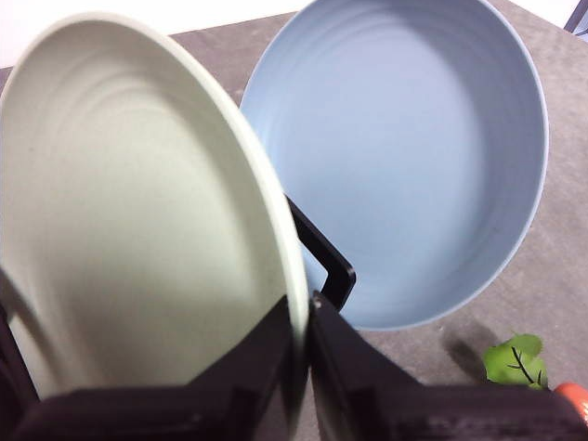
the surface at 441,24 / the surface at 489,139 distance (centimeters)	6.8
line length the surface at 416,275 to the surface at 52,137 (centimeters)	19.4
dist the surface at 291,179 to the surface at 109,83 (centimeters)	14.6
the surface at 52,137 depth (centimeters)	18.8
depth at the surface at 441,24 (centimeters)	22.6
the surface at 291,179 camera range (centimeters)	29.1
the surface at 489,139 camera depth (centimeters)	21.5
